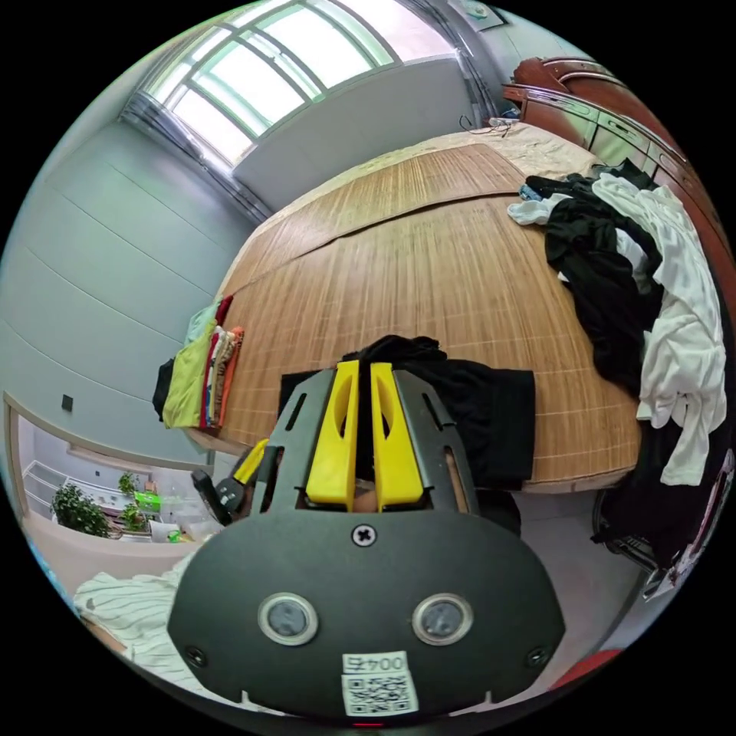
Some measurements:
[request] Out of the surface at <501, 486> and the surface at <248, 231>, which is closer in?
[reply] the surface at <501, 486>
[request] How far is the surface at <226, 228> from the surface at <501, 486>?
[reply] about 3.437 metres
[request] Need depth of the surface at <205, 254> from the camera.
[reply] about 1.857 metres
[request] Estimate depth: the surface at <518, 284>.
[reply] about 0.423 metres
